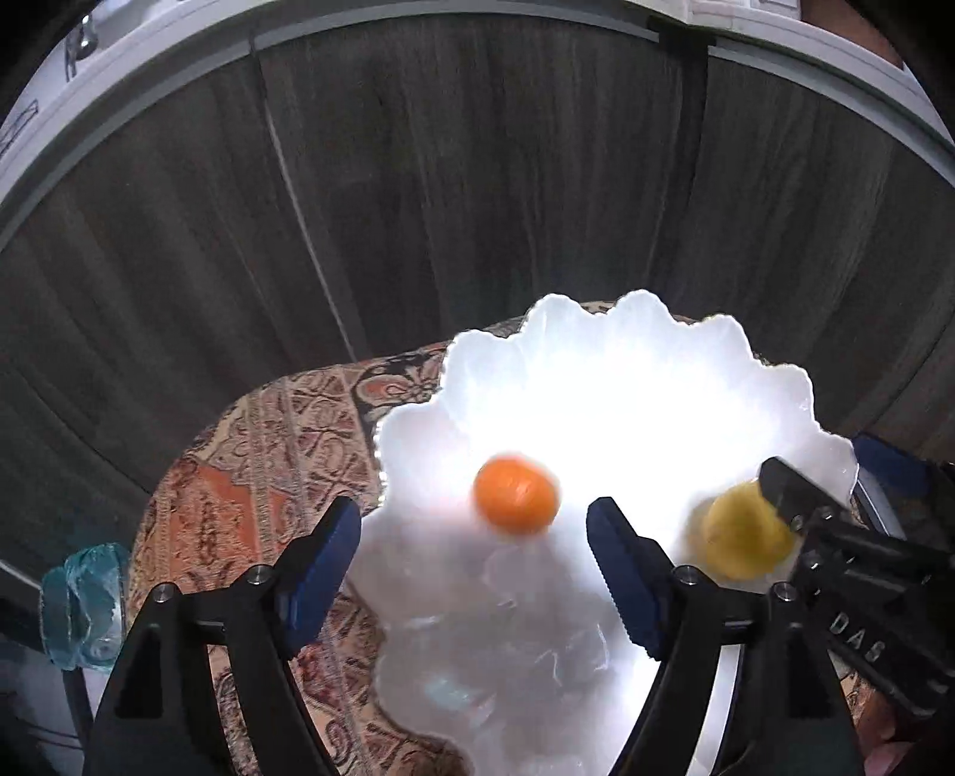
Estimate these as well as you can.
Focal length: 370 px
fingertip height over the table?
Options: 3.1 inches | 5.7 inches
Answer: 3.1 inches
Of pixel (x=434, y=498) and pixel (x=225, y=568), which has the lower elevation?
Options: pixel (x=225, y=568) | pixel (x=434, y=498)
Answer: pixel (x=225, y=568)
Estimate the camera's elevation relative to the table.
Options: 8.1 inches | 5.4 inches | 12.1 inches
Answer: 8.1 inches
